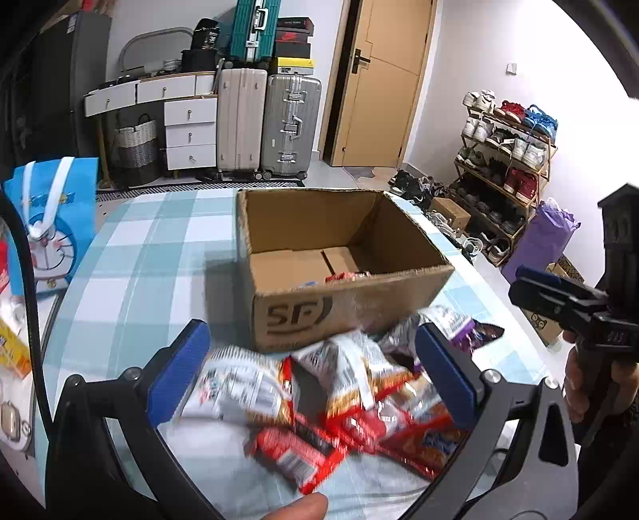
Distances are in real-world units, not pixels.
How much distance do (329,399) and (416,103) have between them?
8.406ft

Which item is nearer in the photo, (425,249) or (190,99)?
(425,249)

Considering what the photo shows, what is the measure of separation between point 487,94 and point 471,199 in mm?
753

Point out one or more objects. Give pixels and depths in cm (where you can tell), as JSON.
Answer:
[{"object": "beige hard-shell suitcase", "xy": [241, 120], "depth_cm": 132.9}, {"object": "open brown cardboard box", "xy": [340, 308], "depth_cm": 19.7}, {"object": "tan wooden door", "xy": [383, 88], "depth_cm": 172.1}, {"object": "blue cartoon-cat gift bag", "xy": [52, 224]}, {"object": "silver ribbed suitcase", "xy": [290, 126], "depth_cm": 142.2}]

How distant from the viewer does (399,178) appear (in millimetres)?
1845

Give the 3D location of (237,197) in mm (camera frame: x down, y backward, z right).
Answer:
(-60, -262, -84)

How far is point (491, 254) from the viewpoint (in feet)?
4.13

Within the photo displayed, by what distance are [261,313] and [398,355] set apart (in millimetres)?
149

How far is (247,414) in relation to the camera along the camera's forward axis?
146mm

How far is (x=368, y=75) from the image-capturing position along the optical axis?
1.59m

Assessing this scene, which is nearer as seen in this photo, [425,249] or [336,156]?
[425,249]

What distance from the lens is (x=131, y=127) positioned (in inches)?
42.97

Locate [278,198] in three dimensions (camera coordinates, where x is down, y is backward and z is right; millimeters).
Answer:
(-62, -286, -40)

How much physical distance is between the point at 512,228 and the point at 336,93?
1.68 m

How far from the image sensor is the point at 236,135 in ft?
4.55

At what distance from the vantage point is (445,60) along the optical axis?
1511mm

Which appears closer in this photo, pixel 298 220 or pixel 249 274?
pixel 249 274

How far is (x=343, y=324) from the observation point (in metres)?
0.22
